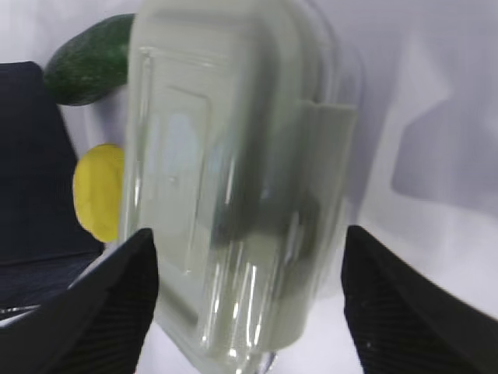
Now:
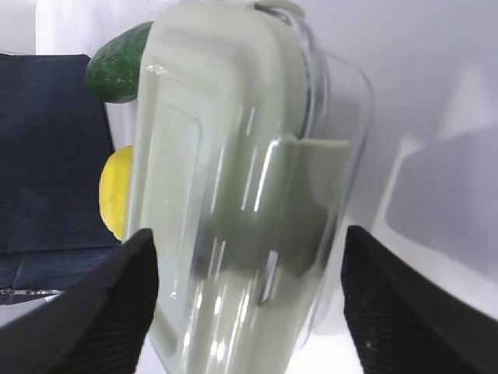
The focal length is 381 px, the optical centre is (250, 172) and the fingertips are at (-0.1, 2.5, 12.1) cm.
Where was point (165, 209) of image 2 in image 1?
[171, 190]
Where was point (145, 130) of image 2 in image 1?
[141, 115]
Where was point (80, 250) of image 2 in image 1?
[53, 260]
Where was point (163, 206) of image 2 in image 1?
[169, 188]
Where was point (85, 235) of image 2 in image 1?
[57, 244]
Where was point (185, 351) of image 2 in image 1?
[212, 318]
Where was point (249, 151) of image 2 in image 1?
[268, 119]
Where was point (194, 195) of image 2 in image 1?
[208, 169]
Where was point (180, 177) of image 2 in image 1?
[188, 155]
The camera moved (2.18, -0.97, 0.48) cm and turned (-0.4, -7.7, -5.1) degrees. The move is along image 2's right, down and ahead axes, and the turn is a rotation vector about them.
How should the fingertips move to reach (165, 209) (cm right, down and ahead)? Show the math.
Match in image 1: (171, 190)
Lens distortion: small
Without the rotation = (171, 190) rotated by (0.4, 7.7, 5.1) degrees = (222, 182)
Parallax in x = 222 − 165 = 57 px
Pixels from centre = 222 − 250 = -28 px
Depth = (focal length × move right − pixels from centre × move ahead) ÷ parallax = (381 × 2.18 − (-28) × 0.48) ÷ 57 = (830.58 − (-13.44)) ÷ 57 = 844.02 ÷ 57 = 14.8 cm
Right of the camera = (x − centre x) × depth ÷ focal length = (165 − 250) × 14.8 ÷ 381 = -3.3 cm
Down from the camera = (y − centre y) × depth ÷ focal length = (209 − 172) × 14.8 ÷ 381 = 1.4 cm
Offset = (right, down, depth) − fingertips = (-3.3, 1.4, 14.8) − (-0.1, 2.5, 12.1) = (-3.2, -1.1, 2.7) cm
Between the fingers? no
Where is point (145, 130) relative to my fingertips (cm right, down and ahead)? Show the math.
Match in image 1: (141, 115)
Lens distortion: small
Without the rotation = (141, 115) rotated by (0.4, 7.7, 5.1) degrees = (200, 107)
Parallax in x = 200 − 145 = 55 px
Pixels from centre = 200 − 250 = -50 px
Depth = (focal length × move right − pixels from centre × move ahead) ÷ parallax = (381 × 2.18 − (-50) × 0.48) ÷ 55 = (830.58 − (-24)) ÷ 55 = 854.58 ÷ 55 = 15.5 cm
Right of the camera = (x − centre x) × depth ÷ focal length = (145 − 250) × 15.5 ÷ 381 = -4.3 cm
Down from the camera = (y − centre y) × depth ÷ focal length = (130 − 172) × 15.5 ÷ 381 = -1.7 cm
Offset = (right, down, depth) − fingertips = (-4.3, -1.7, 15.5) − (-0.1, 2.5, 12.1) = (-4.2, -4.2, 3.4) cm
Between the fingers? no
